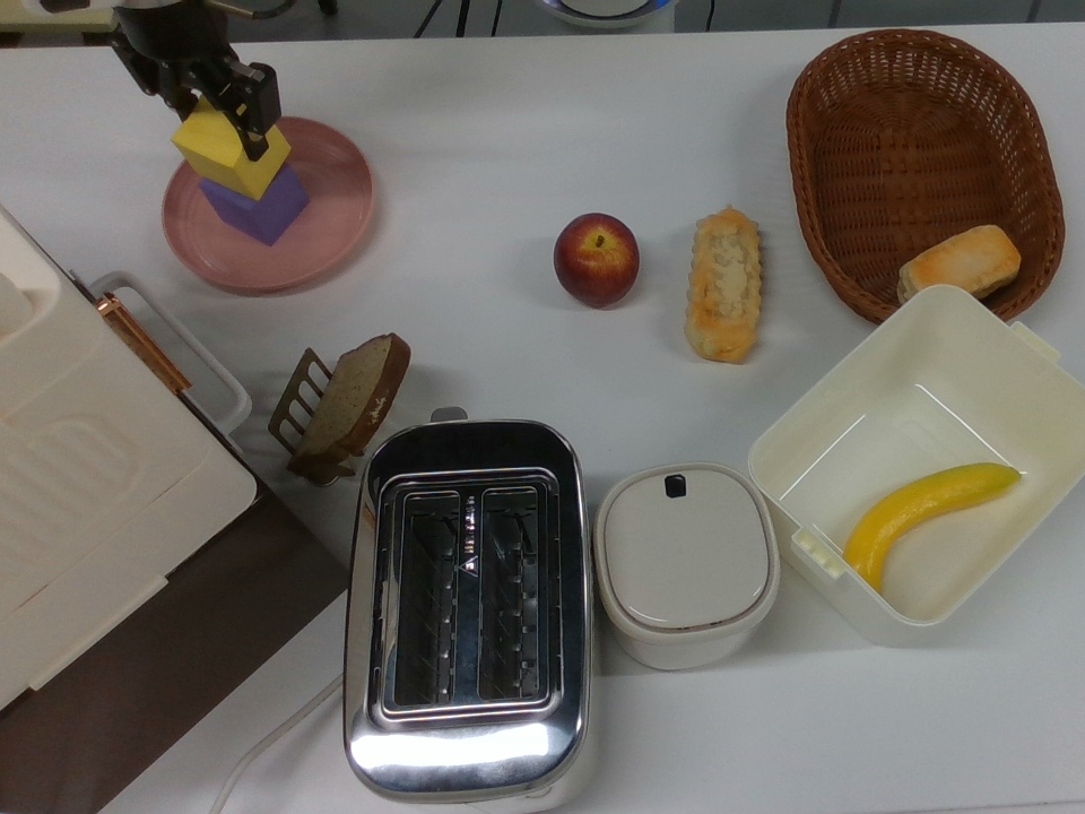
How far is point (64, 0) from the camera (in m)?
0.699
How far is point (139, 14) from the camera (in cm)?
72.9
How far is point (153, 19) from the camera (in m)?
0.734
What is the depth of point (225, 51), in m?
0.790
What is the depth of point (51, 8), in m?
0.701
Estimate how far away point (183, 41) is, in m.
0.756
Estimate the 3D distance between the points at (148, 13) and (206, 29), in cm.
4.2
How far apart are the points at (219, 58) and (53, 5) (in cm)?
11.5
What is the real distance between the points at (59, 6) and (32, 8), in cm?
1.7
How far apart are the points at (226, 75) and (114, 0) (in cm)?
10.0
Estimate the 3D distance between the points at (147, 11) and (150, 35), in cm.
2.0
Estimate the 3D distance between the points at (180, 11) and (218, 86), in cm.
8.2
